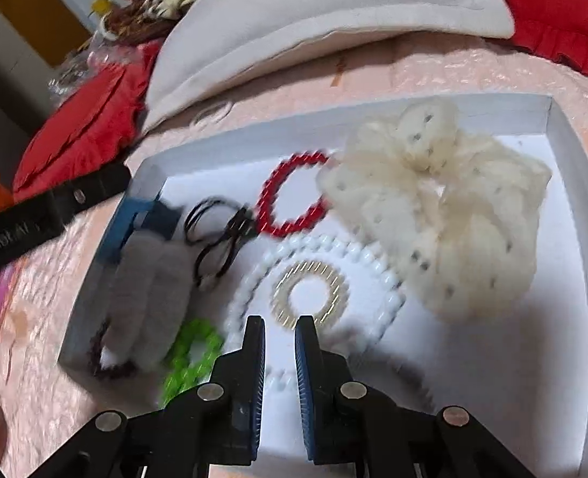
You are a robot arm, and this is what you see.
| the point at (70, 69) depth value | 0.707 m |
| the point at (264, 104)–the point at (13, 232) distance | 0.270 m |
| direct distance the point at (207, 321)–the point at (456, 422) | 0.161 m |
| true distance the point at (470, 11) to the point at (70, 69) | 0.988 m |
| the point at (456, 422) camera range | 0.064 m |
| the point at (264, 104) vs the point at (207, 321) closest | the point at (207, 321) |
